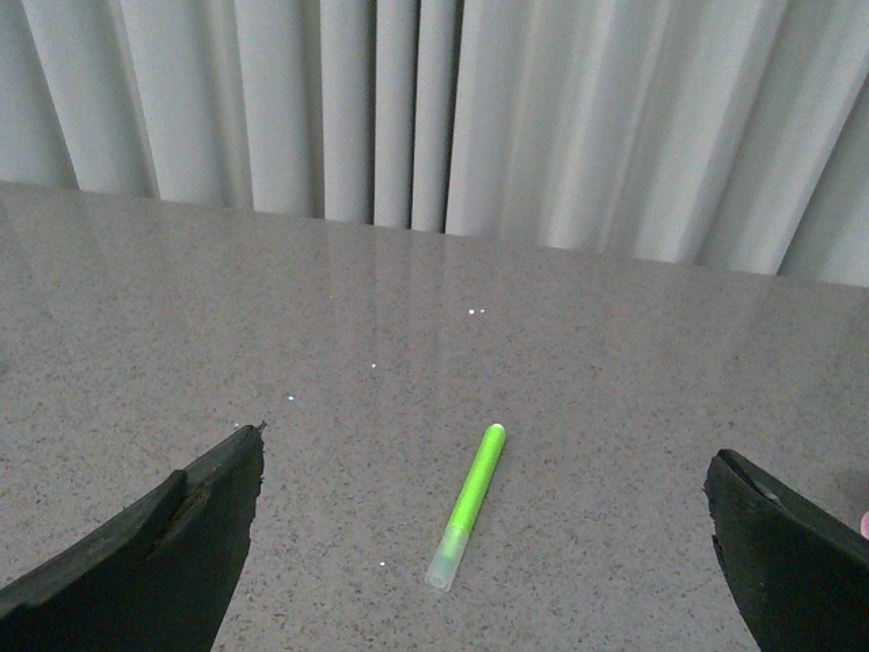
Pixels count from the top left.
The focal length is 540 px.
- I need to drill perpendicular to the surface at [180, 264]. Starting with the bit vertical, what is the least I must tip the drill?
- 0 deg
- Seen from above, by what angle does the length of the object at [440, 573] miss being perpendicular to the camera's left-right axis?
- 20 deg
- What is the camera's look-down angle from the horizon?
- 32 deg
